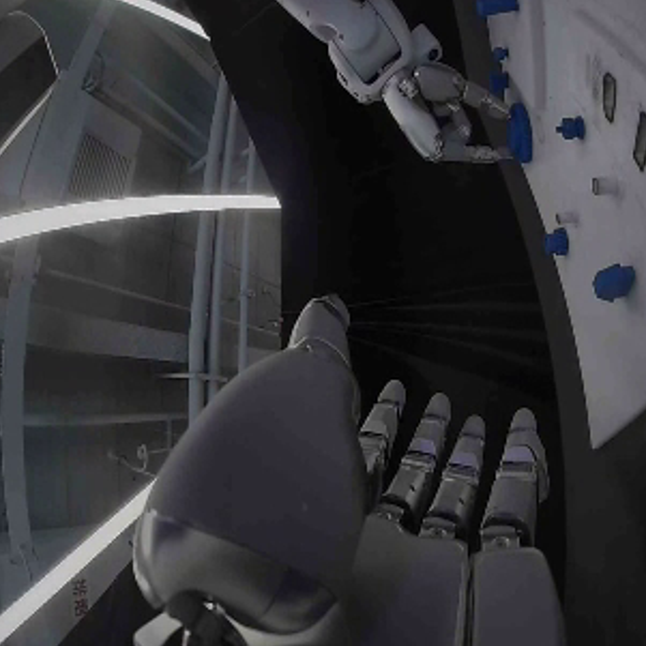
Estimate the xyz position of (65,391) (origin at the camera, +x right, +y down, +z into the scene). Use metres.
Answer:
(-1.877, 0.382, 1.608)

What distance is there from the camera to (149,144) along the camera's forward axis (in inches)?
90.05

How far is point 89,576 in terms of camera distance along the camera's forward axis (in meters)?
1.353

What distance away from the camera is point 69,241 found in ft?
5.514

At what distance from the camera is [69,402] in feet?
5.332

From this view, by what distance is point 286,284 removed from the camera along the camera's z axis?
167.7 centimetres

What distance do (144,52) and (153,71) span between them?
0.215 meters

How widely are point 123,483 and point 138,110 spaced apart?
8.812 ft

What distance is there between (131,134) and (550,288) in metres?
3.061

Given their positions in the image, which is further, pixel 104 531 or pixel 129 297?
pixel 129 297

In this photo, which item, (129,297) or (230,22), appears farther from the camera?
(129,297)

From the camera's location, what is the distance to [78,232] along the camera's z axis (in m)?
1.710

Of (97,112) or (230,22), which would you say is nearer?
(230,22)

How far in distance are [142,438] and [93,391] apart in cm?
51.9

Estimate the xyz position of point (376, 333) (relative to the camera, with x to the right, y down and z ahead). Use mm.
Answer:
(217, 34, 1175)

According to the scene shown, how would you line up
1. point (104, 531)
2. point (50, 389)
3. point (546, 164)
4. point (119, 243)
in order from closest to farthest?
1. point (546, 164)
2. point (104, 531)
3. point (50, 389)
4. point (119, 243)

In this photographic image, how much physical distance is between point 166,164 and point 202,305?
1270 mm

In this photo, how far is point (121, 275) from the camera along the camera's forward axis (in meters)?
1.997

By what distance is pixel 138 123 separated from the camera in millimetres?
2217

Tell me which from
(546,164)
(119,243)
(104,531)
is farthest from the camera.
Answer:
(119,243)

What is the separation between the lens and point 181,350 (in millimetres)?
2111

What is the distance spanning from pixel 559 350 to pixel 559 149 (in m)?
0.175

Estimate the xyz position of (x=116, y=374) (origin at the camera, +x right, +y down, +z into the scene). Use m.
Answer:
(-1.599, 0.308, 1.918)
